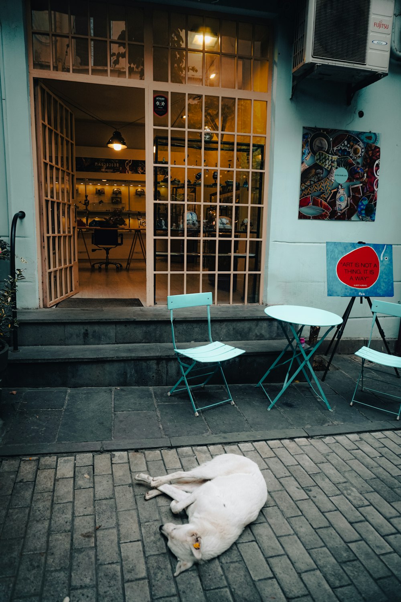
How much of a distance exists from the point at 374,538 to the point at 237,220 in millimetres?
3977

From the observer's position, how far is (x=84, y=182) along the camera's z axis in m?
13.2

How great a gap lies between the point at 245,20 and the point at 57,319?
4.27 m

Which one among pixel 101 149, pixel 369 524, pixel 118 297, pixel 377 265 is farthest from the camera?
pixel 101 149

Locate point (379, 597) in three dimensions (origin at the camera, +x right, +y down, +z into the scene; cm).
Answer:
(89, 146, 202)

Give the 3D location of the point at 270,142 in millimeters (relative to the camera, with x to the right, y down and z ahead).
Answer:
(900, -2035, 5266)

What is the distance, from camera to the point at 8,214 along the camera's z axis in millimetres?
4574

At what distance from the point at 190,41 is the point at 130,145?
24.5 ft

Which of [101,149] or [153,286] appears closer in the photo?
[153,286]

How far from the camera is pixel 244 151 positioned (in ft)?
17.5

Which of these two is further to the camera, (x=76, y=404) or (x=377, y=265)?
(x=377, y=265)

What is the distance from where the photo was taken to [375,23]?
4527mm

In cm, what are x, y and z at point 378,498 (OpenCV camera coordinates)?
(120, 132, 275)

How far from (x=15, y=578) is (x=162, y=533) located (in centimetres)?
77

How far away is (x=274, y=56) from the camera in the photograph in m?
5.06

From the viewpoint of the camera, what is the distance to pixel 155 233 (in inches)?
206

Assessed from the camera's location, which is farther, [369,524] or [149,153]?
[149,153]

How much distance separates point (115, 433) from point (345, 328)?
353 centimetres

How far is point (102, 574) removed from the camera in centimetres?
210

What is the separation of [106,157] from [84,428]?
11.2m

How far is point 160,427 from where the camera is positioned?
11.5 ft

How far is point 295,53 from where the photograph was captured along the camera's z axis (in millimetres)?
4797

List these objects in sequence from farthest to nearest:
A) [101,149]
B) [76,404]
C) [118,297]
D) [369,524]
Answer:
[101,149]
[118,297]
[76,404]
[369,524]
